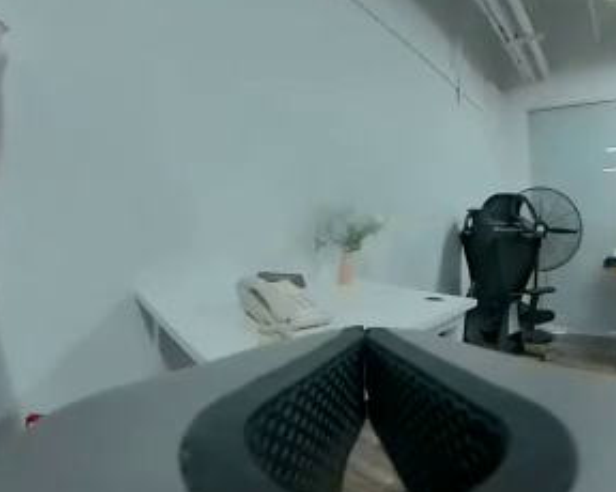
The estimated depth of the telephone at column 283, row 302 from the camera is 727 millimeters.
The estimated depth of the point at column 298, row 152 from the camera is 1226 millimeters.
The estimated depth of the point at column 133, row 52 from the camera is 790 millimeters.
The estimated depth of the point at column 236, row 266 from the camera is 1115 millimeters.
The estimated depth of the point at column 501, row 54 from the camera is 2762 millimeters.
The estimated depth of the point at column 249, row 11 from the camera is 991 millimeters.
